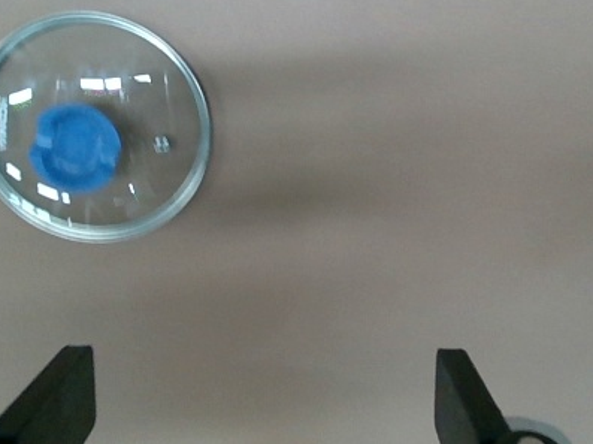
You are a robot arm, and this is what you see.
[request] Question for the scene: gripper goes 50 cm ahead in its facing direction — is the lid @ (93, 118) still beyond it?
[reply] Nope
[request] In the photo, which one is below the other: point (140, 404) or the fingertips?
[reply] In the photo, point (140, 404) is below the fingertips.
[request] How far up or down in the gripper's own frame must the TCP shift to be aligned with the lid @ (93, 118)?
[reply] Shift 5.6 cm up.
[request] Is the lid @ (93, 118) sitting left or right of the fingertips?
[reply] Confirmed: left.
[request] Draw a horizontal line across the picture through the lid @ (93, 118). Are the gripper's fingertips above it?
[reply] Nope.
